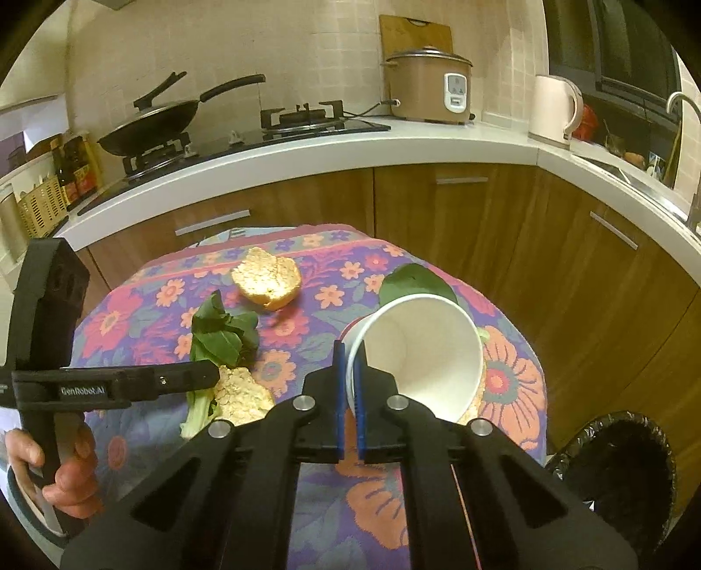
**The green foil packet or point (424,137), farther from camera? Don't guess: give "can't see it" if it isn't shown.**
can't see it

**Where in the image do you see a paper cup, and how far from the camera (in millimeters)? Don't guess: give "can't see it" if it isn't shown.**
(420,351), 151 mm

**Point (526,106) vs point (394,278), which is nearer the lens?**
In this photo, of point (526,106) and point (394,278), the one closer to the camera is point (394,278).

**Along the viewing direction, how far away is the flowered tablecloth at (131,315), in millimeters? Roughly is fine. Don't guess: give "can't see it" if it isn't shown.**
The range from the camera to the flowered tablecloth at (131,315) is 272 mm.

